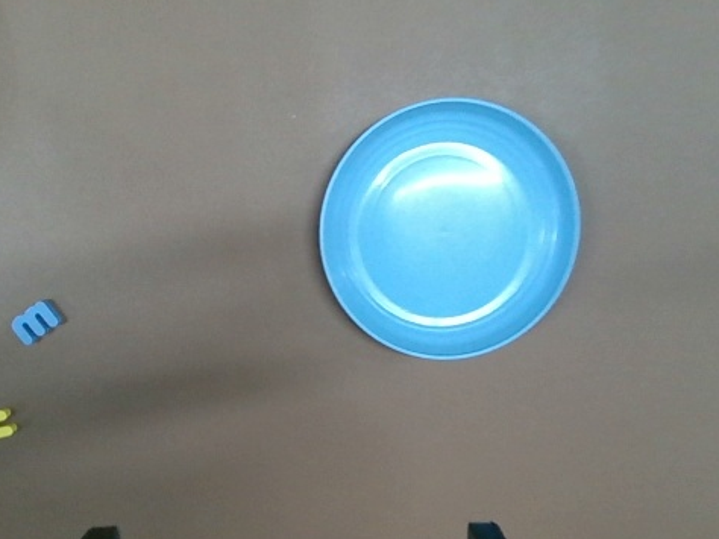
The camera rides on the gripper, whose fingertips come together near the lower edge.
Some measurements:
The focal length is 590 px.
**Question:** How far left/right must the TCP travel to sit in line with the blue plate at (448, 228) (inches)? Roughly is fine. Tell me briefly.
**Answer:** Should be 4 inches to the right.

**Question:** How far left/right must the TCP travel to sit in line with the blue b-shaped letter at (40, 319) (inches)? Roughly is fine. Tell me briefly.
**Answer:** Should be 9 inches to the left.

**Question:** Would the blue plate remain out ahead of the end effector after it moves 20 inches forward?
**Answer:** No

**Question:** wrist camera vertical offset from the tool axis to the blue plate
Give it in inches. Roughly is fine. Tell me briefly.
**Answer:** Nudge it 4 inches up.

**Question:** How much approach distance remains between the fingertips and the blue b-shaped letter at (40, 319) (inches)? Roughly is fine. Tell me briefly.
**Answer:** 13 inches ahead.

